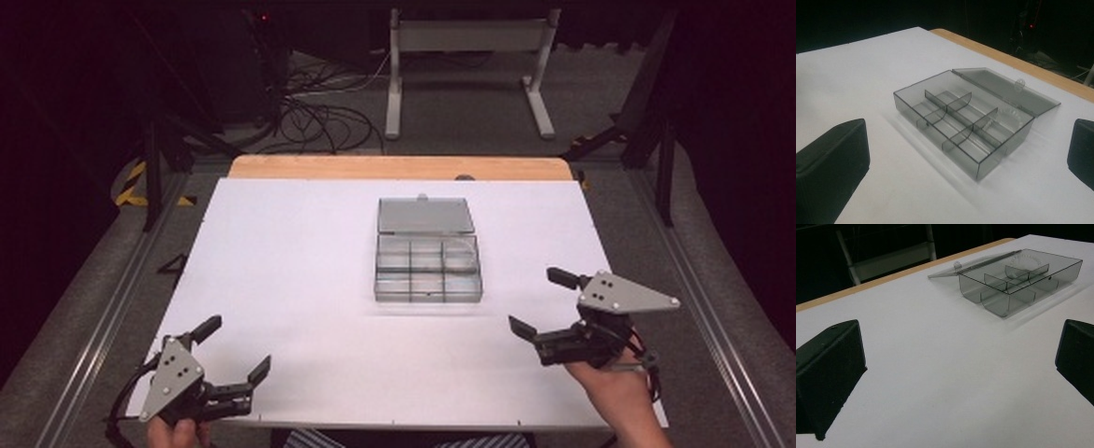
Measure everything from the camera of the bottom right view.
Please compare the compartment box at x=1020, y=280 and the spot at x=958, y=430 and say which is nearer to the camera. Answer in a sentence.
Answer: Measured from the camera, the closer of the compartment box at x=1020, y=280 and the spot at x=958, y=430 is the spot at x=958, y=430.
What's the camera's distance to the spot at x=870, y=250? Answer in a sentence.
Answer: The depth of the spot at x=870, y=250 is 192.8 cm.
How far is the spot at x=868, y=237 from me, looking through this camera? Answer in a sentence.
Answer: The spot at x=868, y=237 appears at a camera distance of 187.2 cm.
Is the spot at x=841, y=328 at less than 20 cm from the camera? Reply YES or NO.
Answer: YES
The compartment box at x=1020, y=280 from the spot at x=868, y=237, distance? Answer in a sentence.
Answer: The 3D distance between the compartment box at x=1020, y=280 and the spot at x=868, y=237 comes to 187.9 cm.
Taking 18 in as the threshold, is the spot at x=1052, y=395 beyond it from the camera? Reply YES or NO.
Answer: NO
